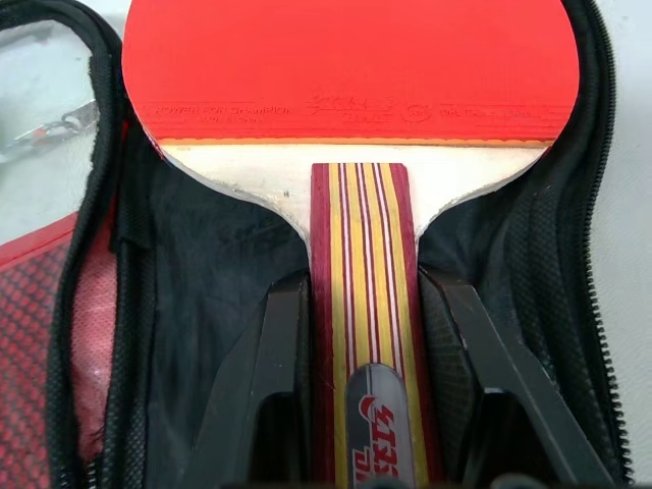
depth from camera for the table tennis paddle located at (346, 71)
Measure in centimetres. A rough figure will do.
approximately 11 centimetres
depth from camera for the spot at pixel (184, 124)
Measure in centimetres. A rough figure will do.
approximately 11 centimetres
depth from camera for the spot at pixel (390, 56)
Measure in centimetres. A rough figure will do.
approximately 12 centimetres
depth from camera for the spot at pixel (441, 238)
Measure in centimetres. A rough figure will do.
approximately 11 centimetres
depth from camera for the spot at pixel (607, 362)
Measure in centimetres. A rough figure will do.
approximately 10 centimetres
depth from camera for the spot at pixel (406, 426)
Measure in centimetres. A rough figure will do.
approximately 7 centimetres
